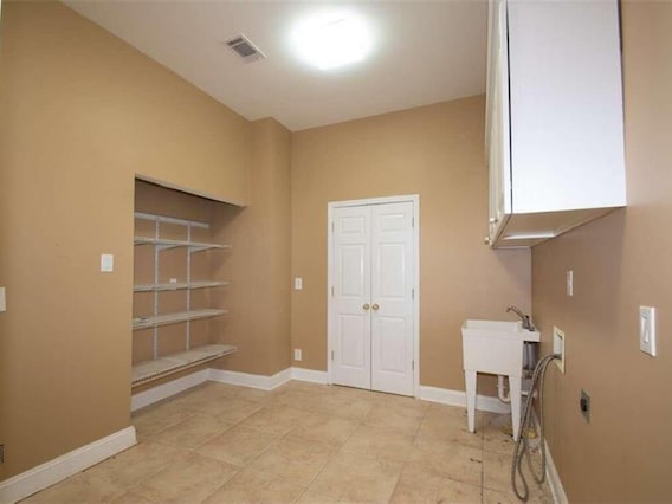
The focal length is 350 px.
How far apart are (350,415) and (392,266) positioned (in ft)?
4.97

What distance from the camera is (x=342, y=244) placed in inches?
156

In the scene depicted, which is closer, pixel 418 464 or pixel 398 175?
pixel 418 464

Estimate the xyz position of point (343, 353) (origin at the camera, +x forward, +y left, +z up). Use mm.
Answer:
(3917, -82, -1136)

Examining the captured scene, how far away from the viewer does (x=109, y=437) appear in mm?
2434

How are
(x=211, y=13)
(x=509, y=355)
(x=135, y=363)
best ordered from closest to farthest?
(x=211, y=13) → (x=509, y=355) → (x=135, y=363)

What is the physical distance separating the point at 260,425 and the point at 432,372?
1720 millimetres

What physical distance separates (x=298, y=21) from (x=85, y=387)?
2871mm

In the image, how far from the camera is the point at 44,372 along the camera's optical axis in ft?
6.81

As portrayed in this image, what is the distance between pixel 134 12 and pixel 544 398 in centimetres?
379

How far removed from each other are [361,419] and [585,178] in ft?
8.56

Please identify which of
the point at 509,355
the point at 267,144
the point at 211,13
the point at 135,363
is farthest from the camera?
the point at 267,144

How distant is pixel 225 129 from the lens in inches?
141

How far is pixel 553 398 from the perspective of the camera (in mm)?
2164

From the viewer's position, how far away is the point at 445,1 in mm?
2225

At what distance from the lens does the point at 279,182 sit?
13.2ft

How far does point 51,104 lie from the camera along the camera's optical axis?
7.00ft

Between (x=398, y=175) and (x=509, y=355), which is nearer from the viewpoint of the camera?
(x=509, y=355)

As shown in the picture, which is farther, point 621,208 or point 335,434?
point 335,434

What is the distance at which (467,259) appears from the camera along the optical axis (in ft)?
11.2

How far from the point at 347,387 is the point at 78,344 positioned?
258 centimetres

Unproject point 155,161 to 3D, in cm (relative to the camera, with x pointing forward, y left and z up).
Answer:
(280, 147, 74)

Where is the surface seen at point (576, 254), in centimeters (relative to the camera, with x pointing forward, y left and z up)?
(171, -116, -1)
